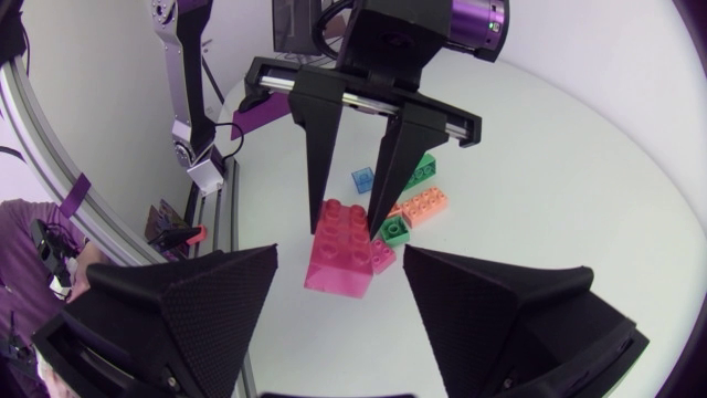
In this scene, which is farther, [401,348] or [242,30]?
[242,30]

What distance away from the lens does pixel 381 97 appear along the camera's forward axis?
0.492 feet

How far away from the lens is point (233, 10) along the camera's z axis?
2102mm

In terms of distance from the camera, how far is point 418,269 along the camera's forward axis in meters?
0.097

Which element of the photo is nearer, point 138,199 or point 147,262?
point 147,262

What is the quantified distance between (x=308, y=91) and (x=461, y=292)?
0.123 m

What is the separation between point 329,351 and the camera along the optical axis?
235 millimetres

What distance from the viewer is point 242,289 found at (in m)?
0.081

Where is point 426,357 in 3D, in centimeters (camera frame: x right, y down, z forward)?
(8.5, 17.6, 20.4)

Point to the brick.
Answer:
(344,249)

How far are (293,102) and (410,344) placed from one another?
25.0 cm

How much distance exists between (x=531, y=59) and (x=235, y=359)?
900 millimetres

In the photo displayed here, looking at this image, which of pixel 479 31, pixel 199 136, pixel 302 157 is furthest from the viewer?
pixel 302 157

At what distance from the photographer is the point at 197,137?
1.277ft

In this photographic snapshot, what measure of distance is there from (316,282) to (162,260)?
0.207 metres

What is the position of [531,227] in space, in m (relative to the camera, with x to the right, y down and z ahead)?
(0.252, 0.055, 0.266)

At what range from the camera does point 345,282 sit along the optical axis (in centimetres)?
11.5

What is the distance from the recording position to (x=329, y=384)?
8.10 inches
